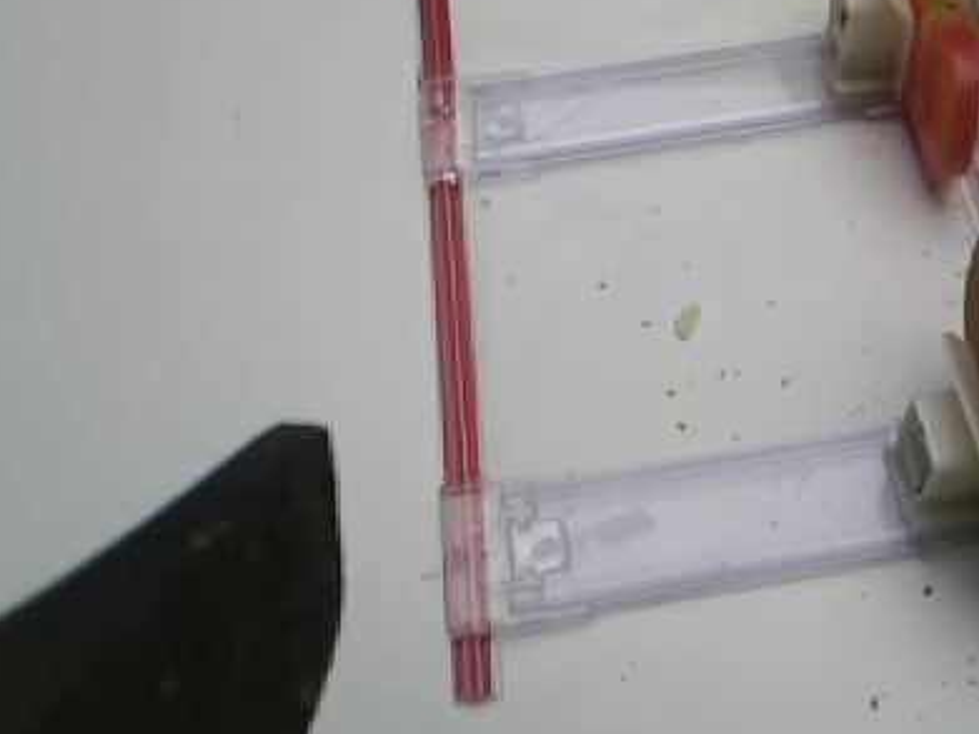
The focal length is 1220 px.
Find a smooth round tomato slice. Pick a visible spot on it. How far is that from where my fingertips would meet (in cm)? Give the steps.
Where the fingertips would meet: at (673, 506), depth ≈ 12.1 cm
Smooth round tomato slice: at (947, 53), depth ≈ 34.1 cm
Forward = object depth − fingertip depth = 34.1 − 12.1 = 22.0 cm
Right of the fingertips ≈ 7.8 cm
Down from the fingertips ≈ -7.5 cm
Total distance = √(forward² + right² + down²) = √(22.0² + 7.8² + (-7.5)²) = 24.5 cm
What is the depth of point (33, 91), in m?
0.416
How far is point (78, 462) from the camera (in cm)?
34.9
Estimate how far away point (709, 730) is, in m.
0.305
